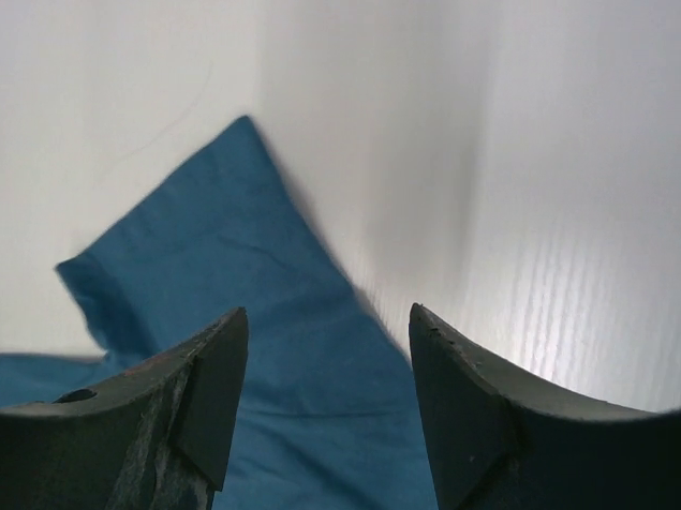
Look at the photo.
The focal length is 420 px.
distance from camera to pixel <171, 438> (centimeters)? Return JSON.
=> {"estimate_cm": 7.7}
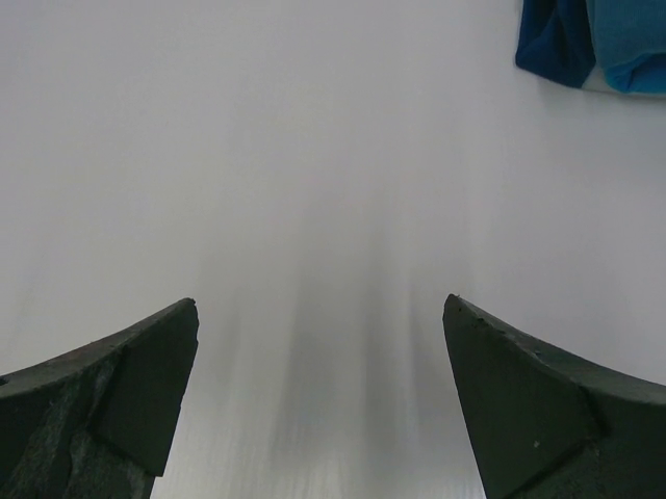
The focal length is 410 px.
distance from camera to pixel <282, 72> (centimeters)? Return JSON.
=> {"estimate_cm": 29.3}
